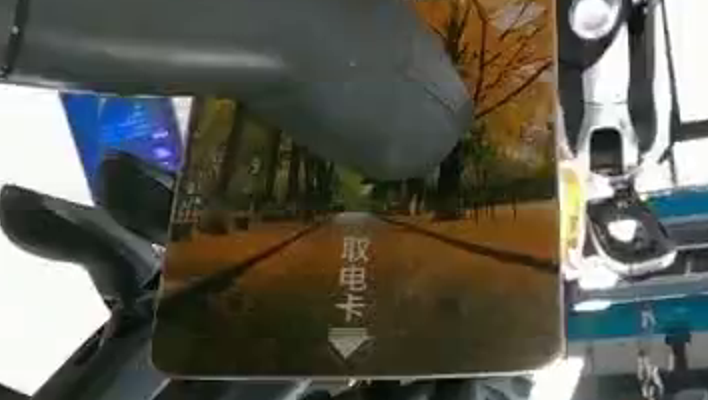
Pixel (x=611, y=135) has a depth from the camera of 72 inches.
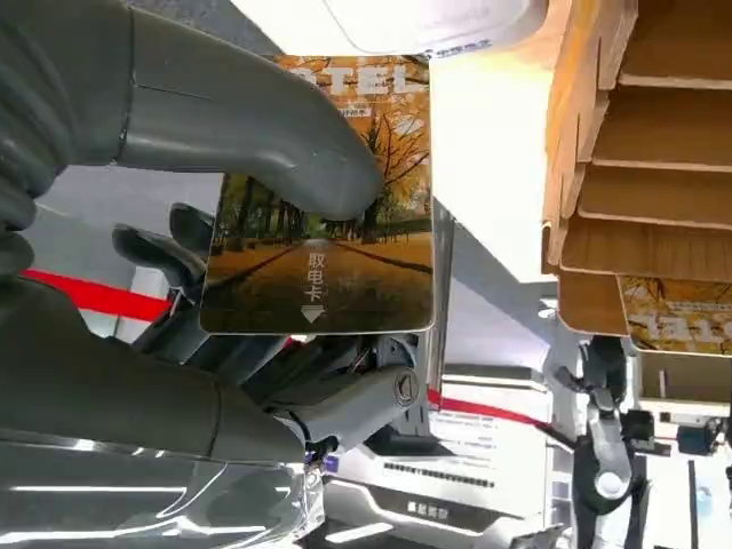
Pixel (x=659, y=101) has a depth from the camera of 7 inches.
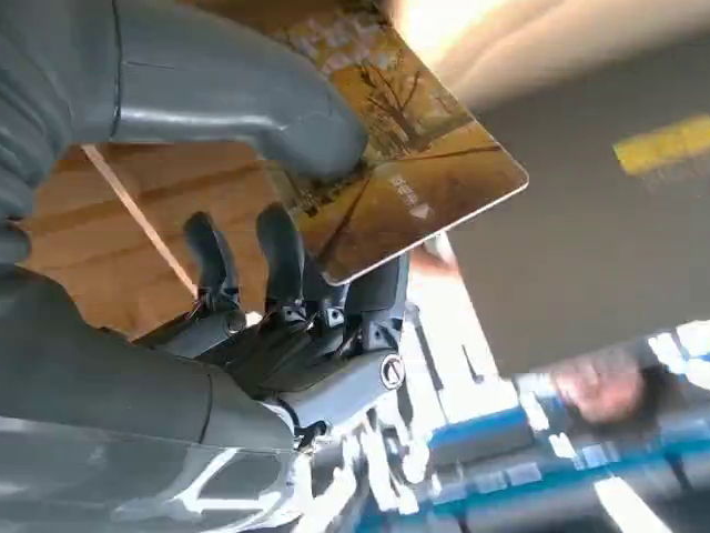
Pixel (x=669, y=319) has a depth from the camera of 12 inches.
